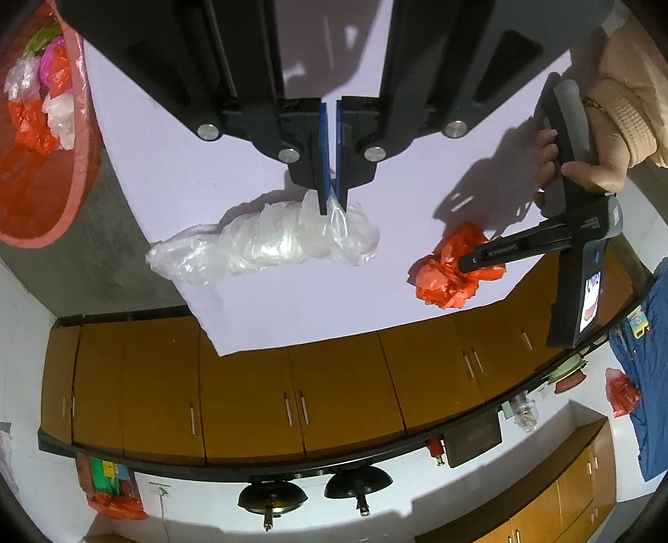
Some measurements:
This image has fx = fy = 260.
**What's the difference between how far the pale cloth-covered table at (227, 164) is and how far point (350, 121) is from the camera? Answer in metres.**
0.086 m.

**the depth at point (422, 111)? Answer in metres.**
0.059 m.

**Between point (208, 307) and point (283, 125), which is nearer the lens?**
Point (283, 125).

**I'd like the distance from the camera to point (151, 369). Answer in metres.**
0.851 m.

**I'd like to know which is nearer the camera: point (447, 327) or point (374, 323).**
Point (374, 323).

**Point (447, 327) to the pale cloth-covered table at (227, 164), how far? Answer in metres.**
1.146 m.

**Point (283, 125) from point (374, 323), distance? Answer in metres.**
0.375 m.

